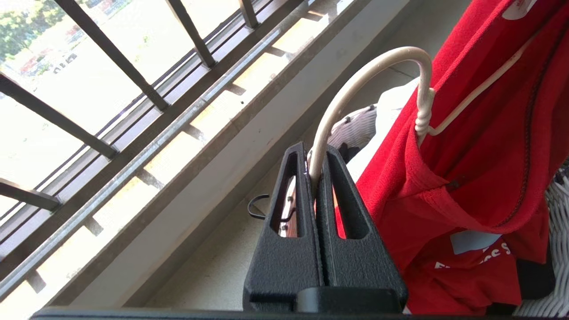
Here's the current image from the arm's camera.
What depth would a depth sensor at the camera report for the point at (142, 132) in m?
0.560 meters

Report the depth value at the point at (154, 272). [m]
0.674 meters

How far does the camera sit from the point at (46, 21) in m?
0.411 meters

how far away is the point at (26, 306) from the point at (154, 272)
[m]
0.226 meters

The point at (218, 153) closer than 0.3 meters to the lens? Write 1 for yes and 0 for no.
0

